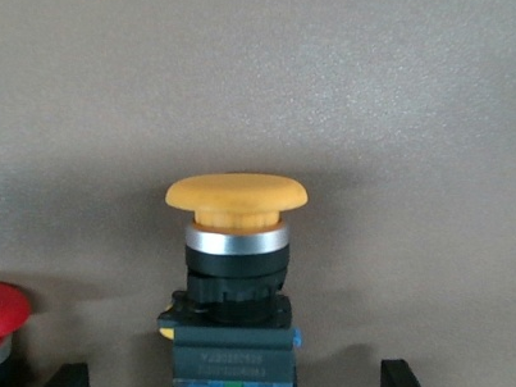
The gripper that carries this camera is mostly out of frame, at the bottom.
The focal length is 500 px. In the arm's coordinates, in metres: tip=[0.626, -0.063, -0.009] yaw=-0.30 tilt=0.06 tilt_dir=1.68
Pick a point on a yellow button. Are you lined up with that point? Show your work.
Yellow button: at (227, 201)
Where the gripper would land: (235, 370)
Gap right in the picture ≈ 0.002 m
Gap up in the picture ≈ 0.058 m
Picture right, in the arm's axes = (cos(yaw), sin(yaw)) = (cos(-0.30), sin(-0.30)) = (0.955, -0.296)
Picture up, in the arm's axes = (-sin(yaw), cos(yaw)) = (0.296, 0.955)
Move = gap right × picture right + gap up × picture up = 0.002 × (0.955, -0.296) + 0.058 × (0.296, 0.955) = (0.019, 0.055) m
Target = tip + move = (0.626, -0.063) + (0.019, 0.055) = (0.645, -0.008) m
Distance to move = √(0.019² + 0.055²) = 0.058 m
Lined up (within 0.02 m)? 0.058 ≥ 0.02, so no
